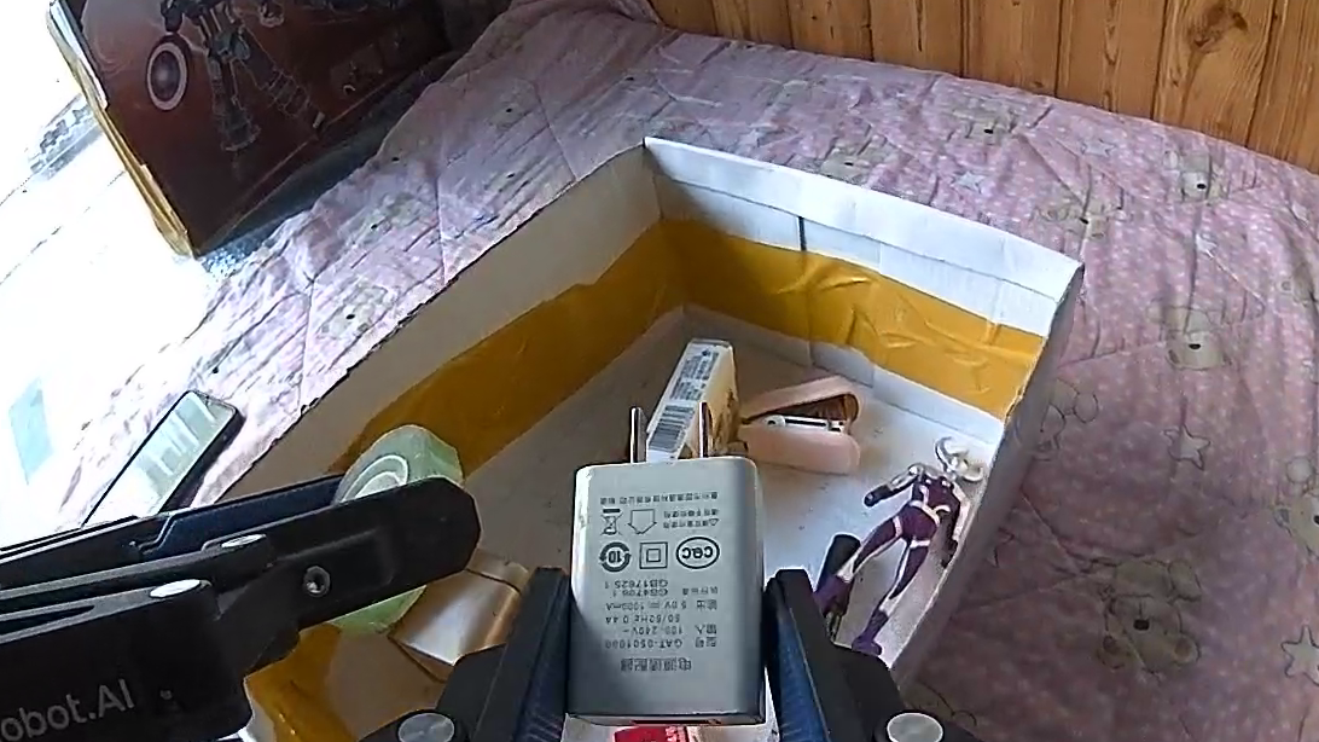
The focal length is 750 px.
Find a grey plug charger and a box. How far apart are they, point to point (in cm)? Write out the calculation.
Grey plug charger: at (668, 593), depth ≈ 11.0 cm
Box: at (860, 237), depth ≈ 30.9 cm
Gap in the image plane ≈ 12.9 cm
Depth gap = 30.9 - 11.0 = 19.9 cm
Distance = sqrt(gap in the image plane^2 + depth gap^2) = sqrt(12.9^2 + 19.9^2) = 23.7 cm
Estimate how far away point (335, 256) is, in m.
0.574
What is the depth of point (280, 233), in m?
0.622
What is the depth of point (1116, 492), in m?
0.306
